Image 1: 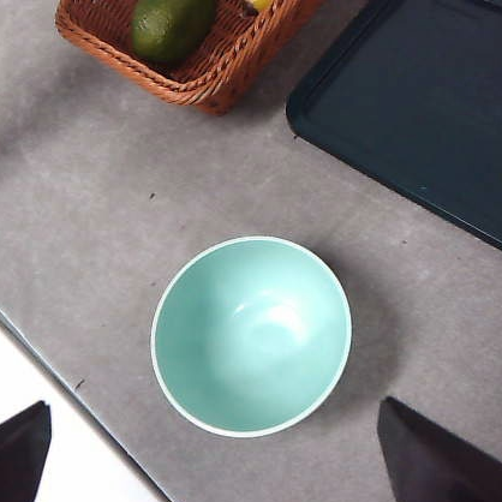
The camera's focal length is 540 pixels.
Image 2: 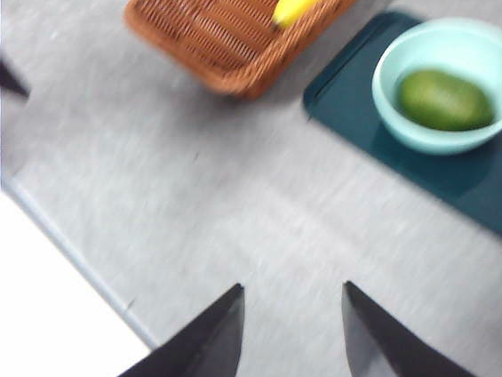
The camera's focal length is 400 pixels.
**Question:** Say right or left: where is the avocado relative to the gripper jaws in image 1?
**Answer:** left

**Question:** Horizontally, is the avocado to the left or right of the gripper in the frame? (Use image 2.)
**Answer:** right

